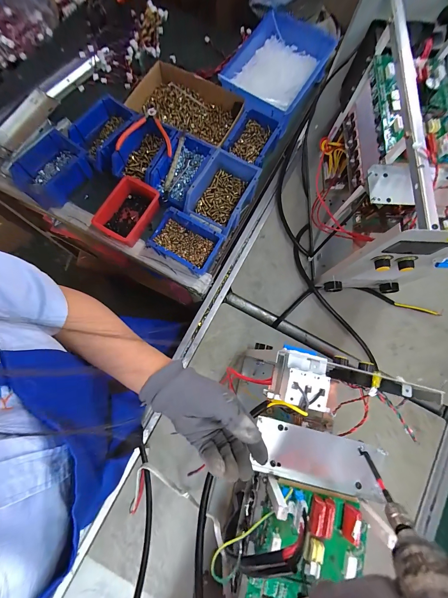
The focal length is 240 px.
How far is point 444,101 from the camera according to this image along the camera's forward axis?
41.1 centimetres

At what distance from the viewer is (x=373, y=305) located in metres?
0.608

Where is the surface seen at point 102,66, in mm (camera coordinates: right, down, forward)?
(-340, -647, 681)

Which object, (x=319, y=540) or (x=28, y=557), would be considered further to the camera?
(x=319, y=540)

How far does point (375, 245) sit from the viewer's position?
372 mm

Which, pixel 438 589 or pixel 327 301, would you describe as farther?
pixel 327 301

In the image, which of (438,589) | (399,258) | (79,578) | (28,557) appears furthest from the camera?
(79,578)

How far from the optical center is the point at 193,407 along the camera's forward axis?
0.282 metres

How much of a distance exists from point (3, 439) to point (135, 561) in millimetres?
532

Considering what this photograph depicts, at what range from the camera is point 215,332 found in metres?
0.593

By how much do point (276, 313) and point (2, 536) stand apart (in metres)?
0.542

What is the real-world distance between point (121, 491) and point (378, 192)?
75.9cm

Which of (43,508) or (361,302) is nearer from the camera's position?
(43,508)

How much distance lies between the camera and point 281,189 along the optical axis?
26.08 inches

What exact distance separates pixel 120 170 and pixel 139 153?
0.067 meters

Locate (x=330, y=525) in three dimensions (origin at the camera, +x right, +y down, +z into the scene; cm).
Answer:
(12.3, 26.2, 28.2)

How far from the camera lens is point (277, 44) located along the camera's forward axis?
66.8 centimetres

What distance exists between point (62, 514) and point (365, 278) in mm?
606

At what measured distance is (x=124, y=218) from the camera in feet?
1.972

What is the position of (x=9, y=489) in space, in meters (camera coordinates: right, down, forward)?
(-0.150, 0.134, 0.171)

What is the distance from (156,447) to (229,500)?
7.34 inches

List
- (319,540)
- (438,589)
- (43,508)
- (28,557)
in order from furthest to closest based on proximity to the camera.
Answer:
(319,540) → (43,508) → (28,557) → (438,589)

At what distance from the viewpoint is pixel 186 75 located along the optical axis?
627 mm
